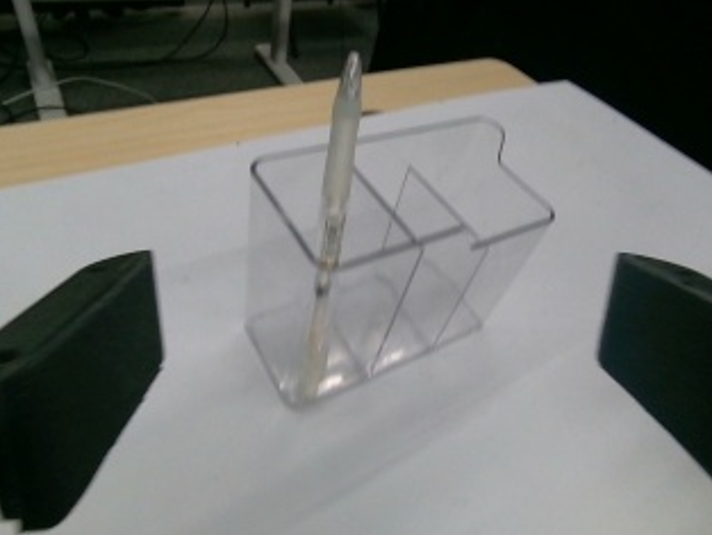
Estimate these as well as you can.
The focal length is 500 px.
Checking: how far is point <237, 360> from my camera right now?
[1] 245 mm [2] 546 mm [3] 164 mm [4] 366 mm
[1]
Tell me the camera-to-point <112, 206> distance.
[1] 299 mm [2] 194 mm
[1]
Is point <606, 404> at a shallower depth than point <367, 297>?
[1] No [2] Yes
[1]
